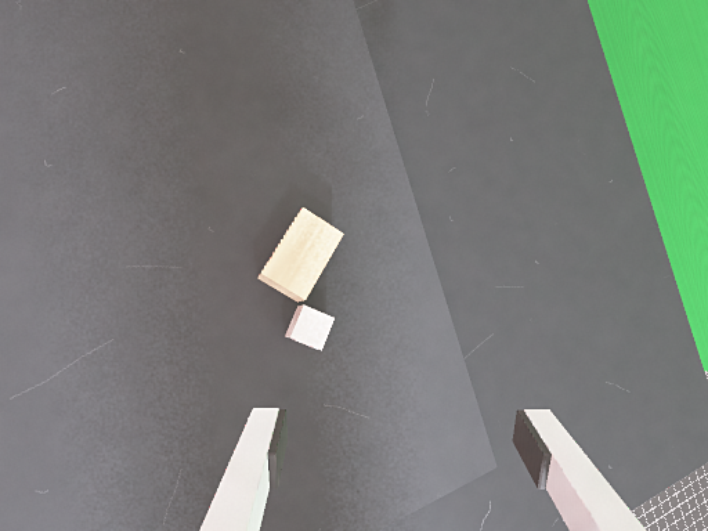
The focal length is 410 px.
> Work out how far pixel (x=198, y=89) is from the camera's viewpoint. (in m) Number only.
0.248
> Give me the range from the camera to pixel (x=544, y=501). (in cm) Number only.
28.8
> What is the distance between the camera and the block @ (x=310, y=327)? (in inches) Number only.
9.1
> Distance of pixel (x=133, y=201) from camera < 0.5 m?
yep
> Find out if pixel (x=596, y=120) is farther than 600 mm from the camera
nope
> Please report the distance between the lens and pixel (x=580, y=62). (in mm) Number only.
355
